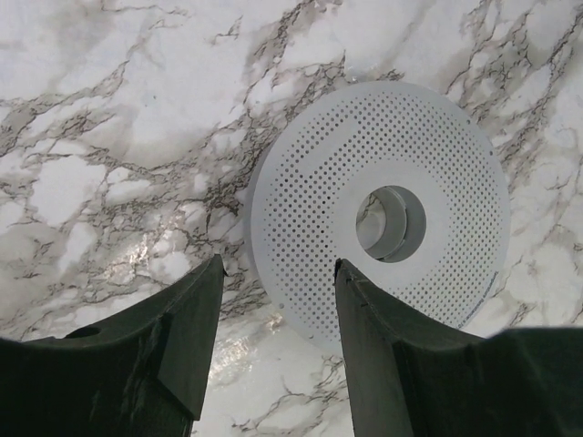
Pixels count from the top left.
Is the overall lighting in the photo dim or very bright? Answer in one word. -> Dim
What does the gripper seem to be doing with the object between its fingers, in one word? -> Grasping
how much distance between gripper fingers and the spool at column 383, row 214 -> 193 millimetres, roughly.
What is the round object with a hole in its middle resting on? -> A marble-patterned surface
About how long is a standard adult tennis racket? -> A standard adult tennis racket is about 69 centimetres (27 inches) long.
